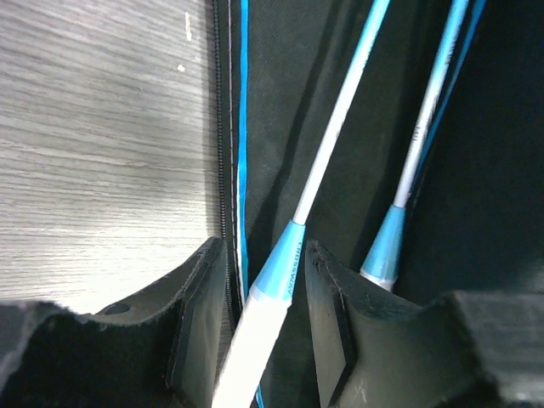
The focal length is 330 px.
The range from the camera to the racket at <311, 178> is 184 mm.
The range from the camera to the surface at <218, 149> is 175 mm.
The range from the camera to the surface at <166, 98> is 153 mm.
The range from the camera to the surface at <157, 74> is 147 mm.
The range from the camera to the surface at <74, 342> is 38 mm.
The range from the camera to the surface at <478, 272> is 187 mm.
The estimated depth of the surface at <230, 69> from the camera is 163 mm.
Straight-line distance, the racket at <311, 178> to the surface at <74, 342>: 156 mm.
